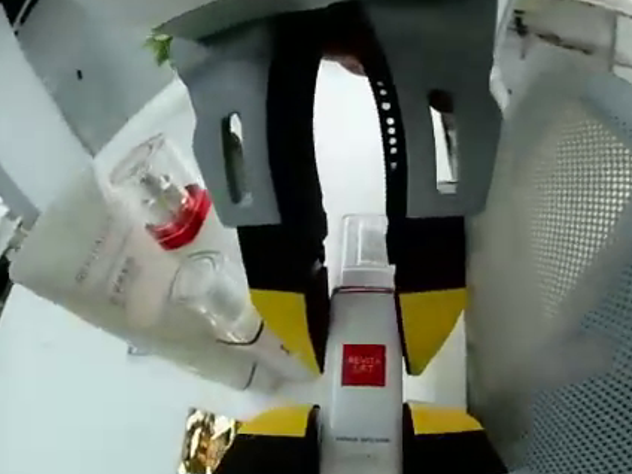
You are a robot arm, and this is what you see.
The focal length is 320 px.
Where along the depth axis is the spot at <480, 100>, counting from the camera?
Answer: 64 mm, roughly.
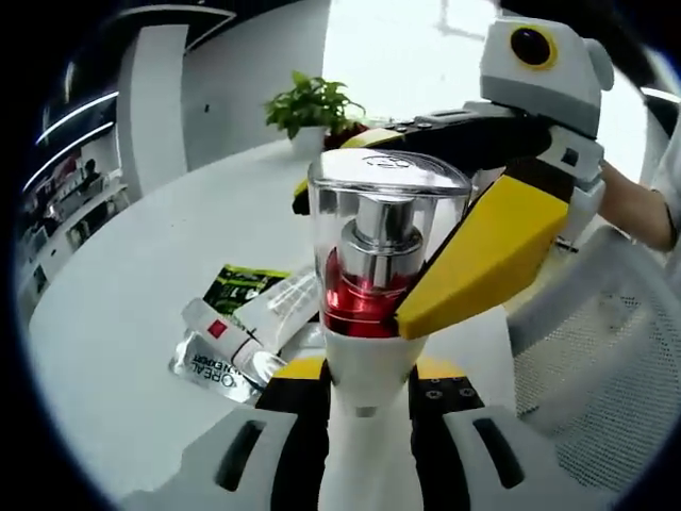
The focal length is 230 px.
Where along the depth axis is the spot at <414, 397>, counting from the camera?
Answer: 76 mm, roughly.
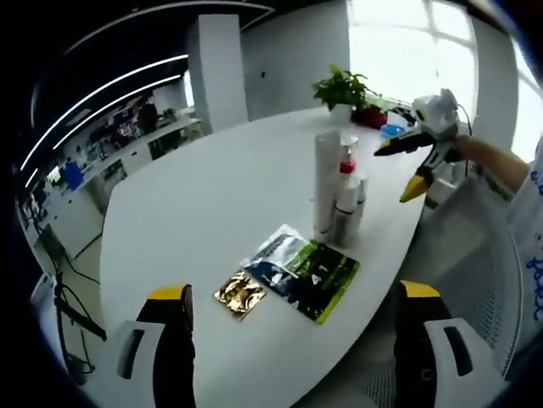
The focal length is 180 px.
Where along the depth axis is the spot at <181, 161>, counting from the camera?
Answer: 699 mm, roughly.
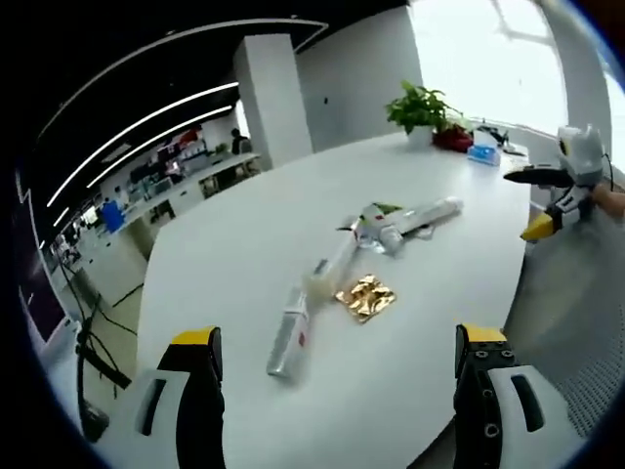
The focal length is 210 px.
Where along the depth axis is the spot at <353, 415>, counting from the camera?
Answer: 147 mm, roughly.
